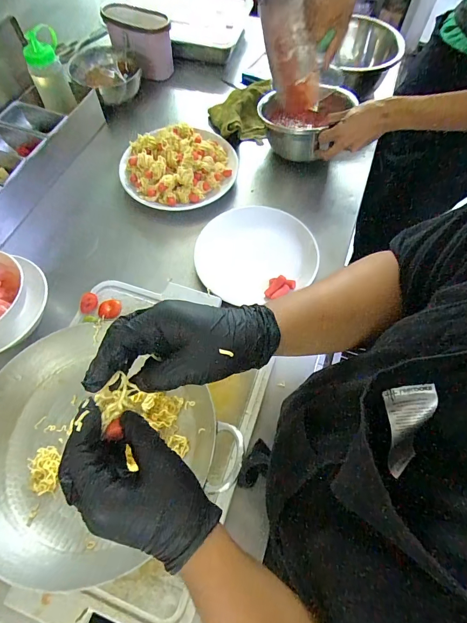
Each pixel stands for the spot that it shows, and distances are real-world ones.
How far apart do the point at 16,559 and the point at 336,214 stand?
0.768 m

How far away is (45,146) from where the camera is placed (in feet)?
2.462

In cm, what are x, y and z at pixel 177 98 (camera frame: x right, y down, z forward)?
(-15.5, -58.6, 94.6)

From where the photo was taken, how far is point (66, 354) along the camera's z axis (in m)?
0.536

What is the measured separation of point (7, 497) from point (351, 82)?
105.1cm

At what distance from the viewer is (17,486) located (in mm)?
470

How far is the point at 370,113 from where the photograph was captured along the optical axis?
618mm

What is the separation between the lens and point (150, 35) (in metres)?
0.958

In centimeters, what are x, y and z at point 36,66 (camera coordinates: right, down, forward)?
(-43.7, -54.2, 76.2)

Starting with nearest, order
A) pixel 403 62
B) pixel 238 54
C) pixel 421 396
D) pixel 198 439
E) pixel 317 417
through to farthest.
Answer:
pixel 421 396
pixel 317 417
pixel 198 439
pixel 403 62
pixel 238 54

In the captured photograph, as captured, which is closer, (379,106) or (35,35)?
(379,106)

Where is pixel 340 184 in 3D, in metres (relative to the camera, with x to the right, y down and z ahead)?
(0.236, -0.280, 0.762)

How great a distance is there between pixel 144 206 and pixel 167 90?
455 mm

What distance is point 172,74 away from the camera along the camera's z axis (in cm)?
107.7

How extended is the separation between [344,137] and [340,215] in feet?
0.495

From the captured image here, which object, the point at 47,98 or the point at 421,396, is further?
the point at 47,98

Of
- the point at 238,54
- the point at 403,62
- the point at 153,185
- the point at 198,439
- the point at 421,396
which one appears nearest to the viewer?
the point at 421,396

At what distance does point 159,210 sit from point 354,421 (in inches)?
23.08

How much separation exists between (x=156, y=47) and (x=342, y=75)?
0.561 meters

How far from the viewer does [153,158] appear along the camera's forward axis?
754 mm

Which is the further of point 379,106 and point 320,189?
point 320,189

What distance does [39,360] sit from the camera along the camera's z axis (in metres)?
0.516

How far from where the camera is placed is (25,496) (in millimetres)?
466
